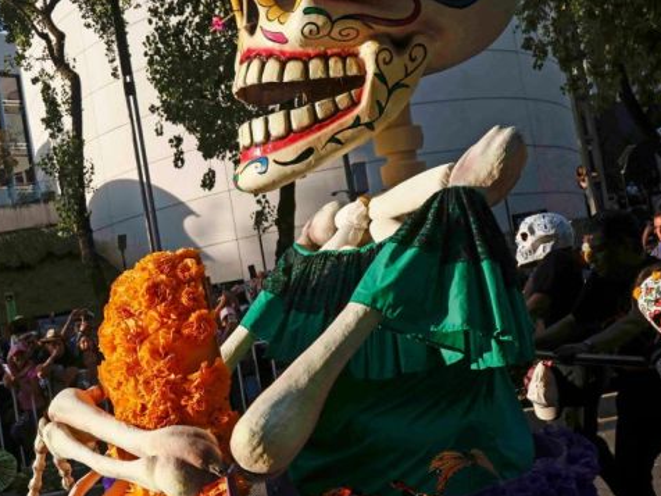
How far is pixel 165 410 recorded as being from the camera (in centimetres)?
350

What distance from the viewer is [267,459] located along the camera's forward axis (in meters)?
3.17

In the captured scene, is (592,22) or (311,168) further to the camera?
(592,22)

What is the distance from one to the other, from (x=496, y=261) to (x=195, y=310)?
84 cm

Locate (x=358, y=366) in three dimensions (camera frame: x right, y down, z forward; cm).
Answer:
(8, 34, 375)

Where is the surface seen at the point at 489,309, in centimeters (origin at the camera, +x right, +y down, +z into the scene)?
(41, 16, 343)

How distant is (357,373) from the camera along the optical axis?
3.75 m

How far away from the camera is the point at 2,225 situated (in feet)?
140

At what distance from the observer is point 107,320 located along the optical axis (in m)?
3.70

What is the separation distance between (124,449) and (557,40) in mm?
13882

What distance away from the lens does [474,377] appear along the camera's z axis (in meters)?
3.83

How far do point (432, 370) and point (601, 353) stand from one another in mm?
706

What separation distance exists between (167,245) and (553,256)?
24591 mm

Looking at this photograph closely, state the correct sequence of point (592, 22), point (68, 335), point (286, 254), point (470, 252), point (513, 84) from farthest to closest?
point (513, 84) → point (592, 22) → point (68, 335) → point (286, 254) → point (470, 252)

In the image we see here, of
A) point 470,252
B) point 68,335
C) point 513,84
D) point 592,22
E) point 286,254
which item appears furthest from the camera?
point 513,84

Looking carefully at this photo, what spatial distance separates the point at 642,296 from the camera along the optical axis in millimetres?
3725

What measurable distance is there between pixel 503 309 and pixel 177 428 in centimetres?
89

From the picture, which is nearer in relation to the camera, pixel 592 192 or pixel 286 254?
pixel 286 254

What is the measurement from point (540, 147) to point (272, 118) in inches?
1074

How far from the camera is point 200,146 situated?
652 inches

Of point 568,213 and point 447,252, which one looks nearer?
point 447,252

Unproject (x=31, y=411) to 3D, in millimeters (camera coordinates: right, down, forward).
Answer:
(-2903, 1593, 12476)

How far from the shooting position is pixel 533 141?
30.5 m
